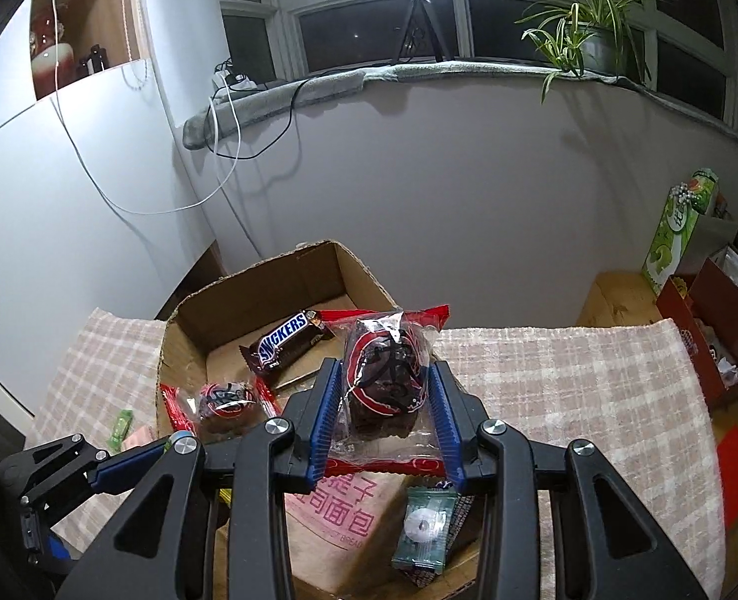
Q: How far does the camera sit from the spot at [479, 100] in inches? Leave out the unit.
A: 16.2
Q: Tell me the distance from the camera to the pink bread bag @ [340, 514]. [inches] Leave out the unit.
A: 5.0
Q: Range to the dark cake @ [385, 375] in inches? Leave out the unit.
A: 4.3
Q: The pink checked cloth @ [579, 389] or the teal candy @ [423, 529], which one's closer?
A: teal candy
